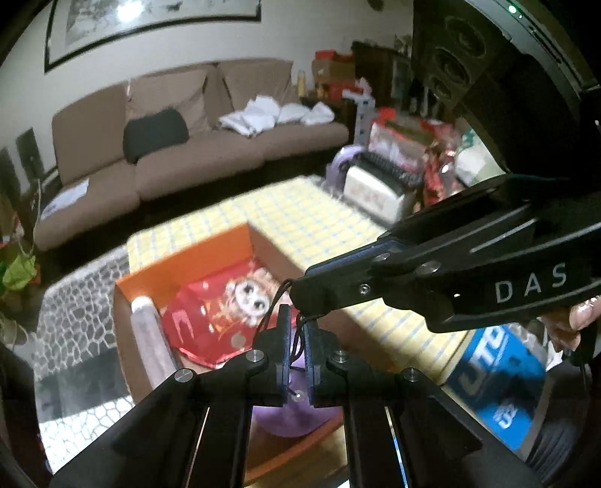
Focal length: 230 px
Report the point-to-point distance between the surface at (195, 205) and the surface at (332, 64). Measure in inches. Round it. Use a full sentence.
The segment joining the surface at (195, 205) and the surface at (332, 64) has a length of 68 inches.

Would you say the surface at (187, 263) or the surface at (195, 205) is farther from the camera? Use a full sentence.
Out of the surface at (187, 263) and the surface at (195, 205), the one further from the camera is the surface at (195, 205).

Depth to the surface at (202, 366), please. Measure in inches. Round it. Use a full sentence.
Measured from the camera, the surface at (202, 366) is 11 inches away.

